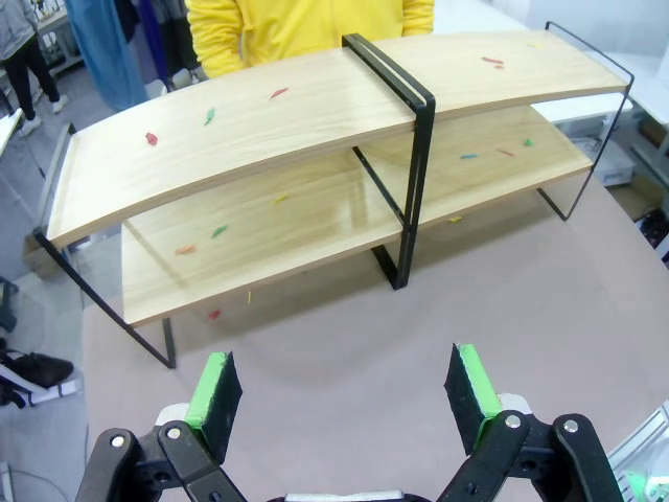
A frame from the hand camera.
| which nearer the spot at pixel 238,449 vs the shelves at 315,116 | The shelves at 315,116 |
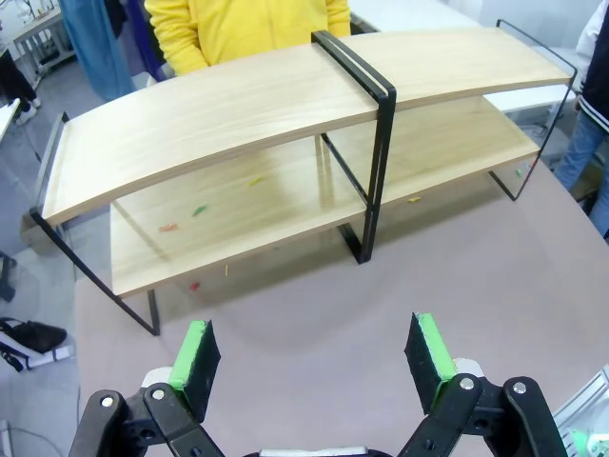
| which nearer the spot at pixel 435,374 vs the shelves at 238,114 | The spot at pixel 435,374 |
